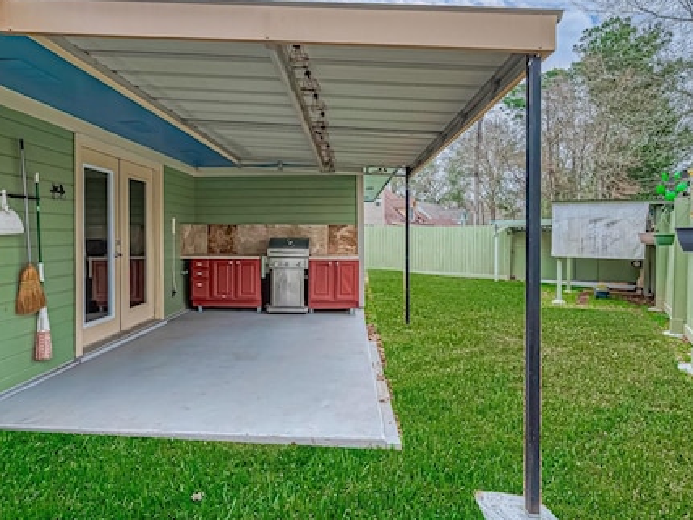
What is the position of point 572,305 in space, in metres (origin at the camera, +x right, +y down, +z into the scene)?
(3.87, 0.76, 9.03)

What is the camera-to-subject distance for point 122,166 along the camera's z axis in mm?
5519

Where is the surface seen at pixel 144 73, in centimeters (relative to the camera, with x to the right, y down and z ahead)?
(-121, -112, 302)

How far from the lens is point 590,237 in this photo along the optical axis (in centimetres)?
910

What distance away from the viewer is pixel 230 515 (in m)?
2.24

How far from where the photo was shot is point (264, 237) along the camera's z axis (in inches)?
314

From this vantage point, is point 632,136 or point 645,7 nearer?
point 645,7

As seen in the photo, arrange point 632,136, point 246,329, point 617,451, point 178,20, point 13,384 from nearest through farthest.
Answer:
point 178,20, point 617,451, point 13,384, point 246,329, point 632,136

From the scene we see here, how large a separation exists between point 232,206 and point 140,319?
95.7 inches

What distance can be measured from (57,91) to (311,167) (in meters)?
4.17

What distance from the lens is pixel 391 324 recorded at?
6.71m

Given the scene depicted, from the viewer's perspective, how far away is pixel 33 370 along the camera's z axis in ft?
13.2

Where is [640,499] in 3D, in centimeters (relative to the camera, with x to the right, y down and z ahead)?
(134, 109, 246)

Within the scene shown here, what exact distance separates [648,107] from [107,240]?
925cm

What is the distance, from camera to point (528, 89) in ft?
7.25

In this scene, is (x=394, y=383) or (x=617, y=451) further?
(x=394, y=383)

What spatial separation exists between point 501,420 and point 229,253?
5.44m

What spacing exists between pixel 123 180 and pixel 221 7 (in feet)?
13.1

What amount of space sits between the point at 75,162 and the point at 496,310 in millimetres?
6012

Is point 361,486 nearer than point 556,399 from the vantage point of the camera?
Yes

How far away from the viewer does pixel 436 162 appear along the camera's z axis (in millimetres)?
22689

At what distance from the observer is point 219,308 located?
771 centimetres

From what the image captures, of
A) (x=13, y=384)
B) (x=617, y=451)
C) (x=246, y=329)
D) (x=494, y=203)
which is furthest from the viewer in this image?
(x=494, y=203)
